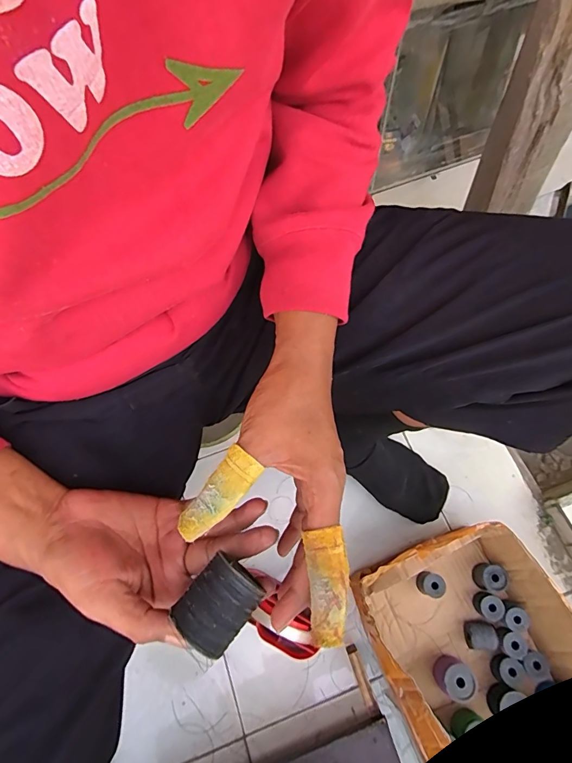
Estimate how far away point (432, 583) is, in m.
0.60
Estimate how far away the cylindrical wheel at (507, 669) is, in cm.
57.0
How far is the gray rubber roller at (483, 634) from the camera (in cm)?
59.0
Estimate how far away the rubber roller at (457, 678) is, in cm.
56.3
